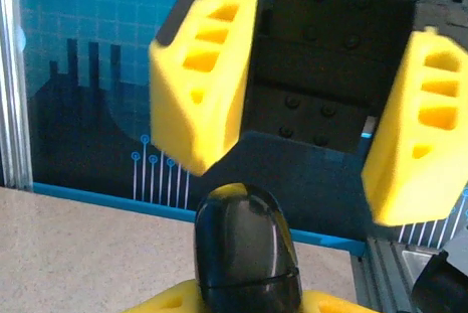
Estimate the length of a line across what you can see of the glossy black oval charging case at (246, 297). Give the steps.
Actual size ≈ 1.8 cm
Edge pixels: (198, 301), (302, 293)
Size in the image = √((302 - 198)² + (301 - 293)²) = 104 px
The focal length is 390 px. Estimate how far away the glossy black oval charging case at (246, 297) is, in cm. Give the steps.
Distance = focal length × actual size / size in the image = 390 × 1.8 / 104 = 6.8 cm
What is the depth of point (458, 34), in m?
0.123
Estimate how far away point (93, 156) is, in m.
0.796
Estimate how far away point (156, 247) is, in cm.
64.8
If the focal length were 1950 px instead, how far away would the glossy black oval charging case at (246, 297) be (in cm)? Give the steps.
Distance = focal length × actual size / size in the image = 1950 × 1.8 / 104 = 33.8 cm
